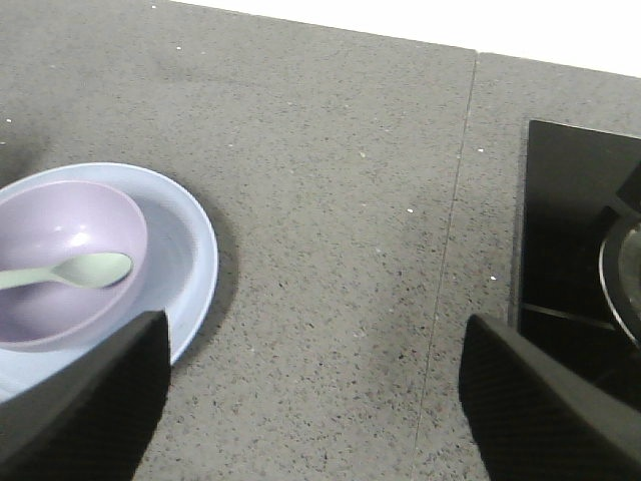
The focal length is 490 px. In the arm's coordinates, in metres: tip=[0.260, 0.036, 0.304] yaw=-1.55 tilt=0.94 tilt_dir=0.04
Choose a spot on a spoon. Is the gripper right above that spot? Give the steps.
Spoon: pixel (94, 271)
Spot straight below the gripper: (320, 467)
Error right in the image ≈ -0.174 m
Error up in the image ≈ 0.137 m
Image right, in the arm's axes = (cos(yaw), sin(yaw)) = (cos(-1.55), sin(-1.55)) = (0.021, -1.000)
Image up, in the arm's axes = (-sin(yaw), cos(yaw)) = (1.000, 0.021)
Move = error right × image right + error up × image up = -0.174 × (0.021, -1.000) + 0.137 × (1.000, 0.021) = (0.133, 0.177) m
New position = tip + move = (0.260, 0.036) + (0.133, 0.177) = (0.393, 0.213) m
Length of the move = √(0.133² + 0.177²) = 0.221 m
Lined up (within 0.02 m)? 0.221 ≥ 0.02, so no
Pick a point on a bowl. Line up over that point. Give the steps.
Bowl: pixel (56, 220)
Spot straight below the gripper: (320, 467)
Error right in the image ≈ -0.215 m
Error up in the image ≈ 0.182 m
Image right, in the arm's axes = (cos(yaw), sin(yaw)) = (cos(-1.55), sin(-1.55)) = (0.021, -1.000)
Image up, in the arm's axes = (-sin(yaw), cos(yaw)) = (1.000, 0.021)
Move = error right × image right + error up × image up = -0.215 × (0.021, -1.000) + 0.182 × (1.000, 0.021) = (0.177, 0.219) m
New position = tip + move = (0.260, 0.036) + (0.177, 0.219) = (0.437, 0.255) m
Length of the move = √(0.177² + 0.219²) = 0.282 m
Lined up already (within 0.02 m)? 0.282 ≥ 0.02, so no
